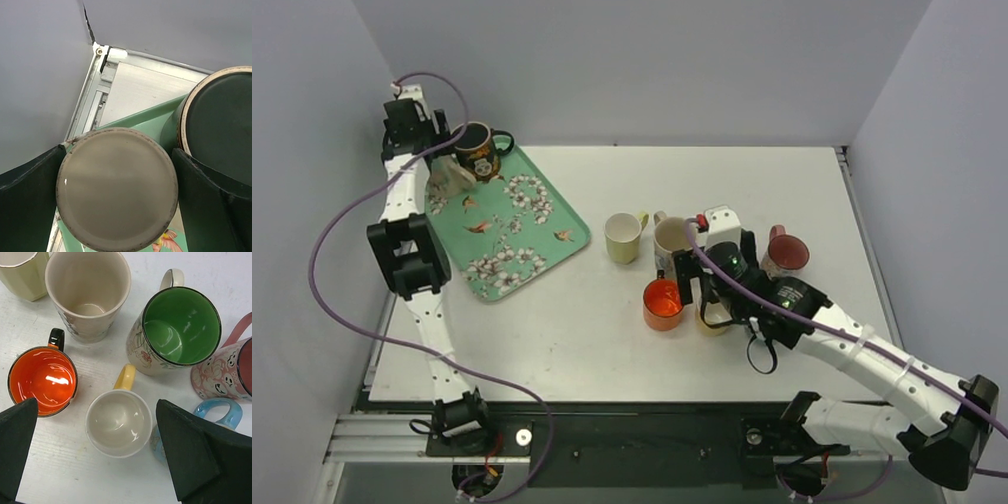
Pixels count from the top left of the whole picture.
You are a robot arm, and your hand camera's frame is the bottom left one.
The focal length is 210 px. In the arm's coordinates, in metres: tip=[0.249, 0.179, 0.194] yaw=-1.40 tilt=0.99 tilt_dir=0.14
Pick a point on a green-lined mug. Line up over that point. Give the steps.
Green-lined mug: pixel (180, 333)
Going straight down, the gripper lands at: (93, 402)
Offset right in the picture ≈ 0.145 m
Offset up in the picture ≈ 0.115 m
Picture right, in the arm's axes = (cos(yaw), sin(yaw)) = (cos(-1.40), sin(-1.40)) = (0.170, -0.985)
Picture up, in the arm's axes = (-sin(yaw), cos(yaw)) = (0.985, 0.170)
Move = offset right × picture right + offset up × picture up = 0.145 × (0.170, -0.985) + 0.115 × (0.985, 0.170) = (0.138, -0.123) m
New position = tip + move = (0.249, 0.179) + (0.138, -0.123) = (0.387, 0.056) m
Distance to move = √(0.138² + (-0.123)²) = 0.185 m
Lined up before moving (within 0.02 m)? 0.185 ≥ 0.02, so no
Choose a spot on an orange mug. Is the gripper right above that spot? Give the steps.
Orange mug: pixel (42, 379)
Going straight down, the gripper lands at: (93, 402)
Offset right in the picture ≈ -0.082 m
Offset up in the picture ≈ 0.035 m
Picture right, in the arm's axes = (cos(yaw), sin(yaw)) = (cos(-1.40), sin(-1.40)) = (0.170, -0.985)
Picture up, in the arm's axes = (-sin(yaw), cos(yaw)) = (0.985, 0.170)
Move = offset right × picture right + offset up × picture up = -0.082 × (0.170, -0.985) + 0.035 × (0.985, 0.170) = (0.021, 0.087) m
New position = tip + move = (0.249, 0.179) + (0.021, 0.087) = (0.270, 0.266) m
Distance to move = √(0.021² + 0.087²) = 0.089 m
Lined up (within 0.02 m)? 0.089 ≥ 0.02, so no
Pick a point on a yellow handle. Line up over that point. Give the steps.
Yellow handle: pixel (125, 378)
Going straight down, the gripper lands at: (93, 402)
Offset right in the picture ≈ 0.039 m
Offset up in the picture ≈ 0.030 m
Picture right, in the arm's axes = (cos(yaw), sin(yaw)) = (cos(-1.40), sin(-1.40)) = (0.170, -0.985)
Picture up, in the arm's axes = (-sin(yaw), cos(yaw)) = (0.985, 0.170)
Move = offset right × picture right + offset up × picture up = 0.039 × (0.170, -0.985) + 0.030 × (0.985, 0.170) = (0.036, -0.033) m
New position = tip + move = (0.249, 0.179) + (0.036, -0.033) = (0.285, 0.146) m
Distance to move = √(0.036² + (-0.033)²) = 0.049 m
Lined up before moving (within 0.02 m)? 0.049 ≥ 0.02, so no
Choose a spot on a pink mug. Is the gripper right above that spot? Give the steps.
Pink mug: pixel (249, 365)
Going straight down, the gripper lands at: (93, 402)
Offset right in the picture ≈ 0.226 m
Offset up in the picture ≈ 0.055 m
Picture right, in the arm's axes = (cos(yaw), sin(yaw)) = (cos(-1.40), sin(-1.40)) = (0.170, -0.985)
Picture up, in the arm's axes = (-sin(yaw), cos(yaw)) = (0.985, 0.170)
Move = offset right × picture right + offset up × picture up = 0.226 × (0.170, -0.985) + 0.055 × (0.985, 0.170) = (0.093, -0.213) m
New position = tip + move = (0.249, 0.179) + (0.093, -0.213) = (0.342, -0.034) m
Distance to move = √(0.093² + (-0.213)²) = 0.232 m
Lined up (within 0.02 m)? 0.232 ≥ 0.02, so no
